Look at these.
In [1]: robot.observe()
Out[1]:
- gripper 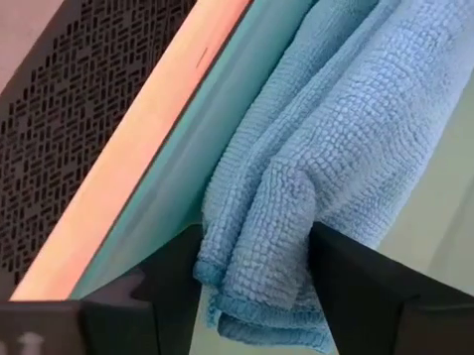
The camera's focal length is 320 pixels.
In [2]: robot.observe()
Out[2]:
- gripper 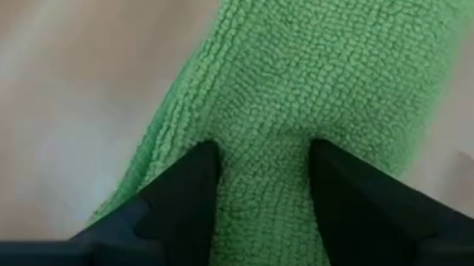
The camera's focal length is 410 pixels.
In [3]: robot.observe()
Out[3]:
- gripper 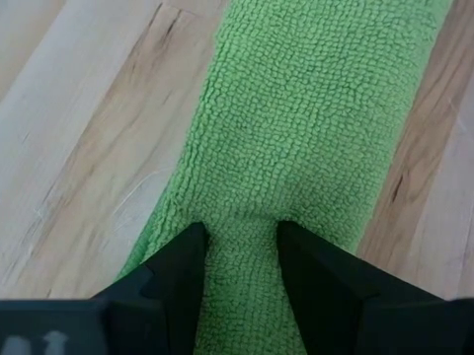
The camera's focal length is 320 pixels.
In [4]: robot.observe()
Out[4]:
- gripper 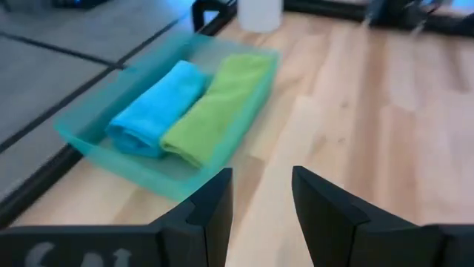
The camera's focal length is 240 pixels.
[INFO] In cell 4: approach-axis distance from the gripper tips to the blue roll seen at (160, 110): 20.9 cm
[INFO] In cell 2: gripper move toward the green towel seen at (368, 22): right 3.1 cm, then up 3.4 cm, then forward 1.6 cm
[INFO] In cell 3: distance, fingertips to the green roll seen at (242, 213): 1.5 cm
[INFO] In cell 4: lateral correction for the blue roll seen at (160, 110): left 11.4 cm
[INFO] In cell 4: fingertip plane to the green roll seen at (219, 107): 21.2 cm
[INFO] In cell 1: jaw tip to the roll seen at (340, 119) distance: 4.7 cm
